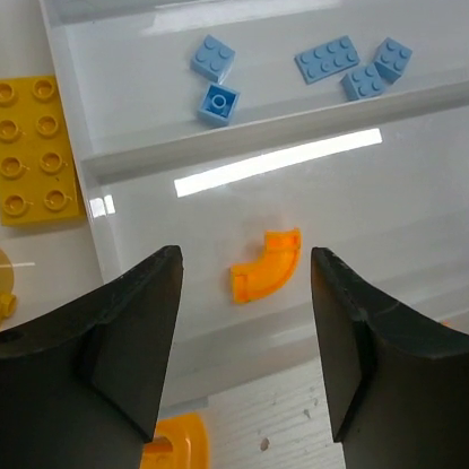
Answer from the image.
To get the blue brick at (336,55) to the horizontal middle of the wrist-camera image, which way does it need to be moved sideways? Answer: left
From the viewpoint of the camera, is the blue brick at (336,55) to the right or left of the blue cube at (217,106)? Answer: right
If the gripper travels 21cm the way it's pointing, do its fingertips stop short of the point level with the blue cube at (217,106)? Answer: no
